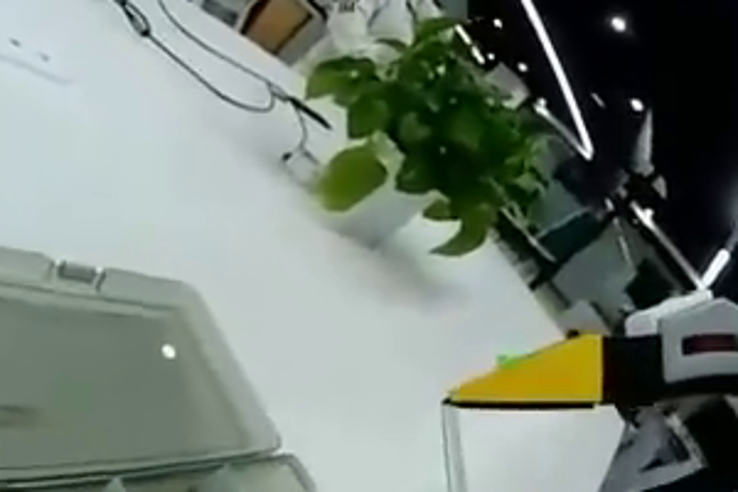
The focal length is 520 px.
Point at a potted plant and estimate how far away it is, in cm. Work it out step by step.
Location: (439, 136)
Edge pixels: (343, 58), (488, 238)
Span in pixels = sqrt((488 - 343)**2 + (238 - 58)**2) = 231 px
True span ~ 30.0 cm
Distance = focal length * true span / span in pixels = 520 * 30.0 / 231 = 67.5 cm
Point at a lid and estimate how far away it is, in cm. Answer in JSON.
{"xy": [77, 370], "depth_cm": 19.3}
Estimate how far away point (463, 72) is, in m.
0.636
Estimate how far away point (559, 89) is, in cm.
511.4
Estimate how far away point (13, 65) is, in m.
0.314
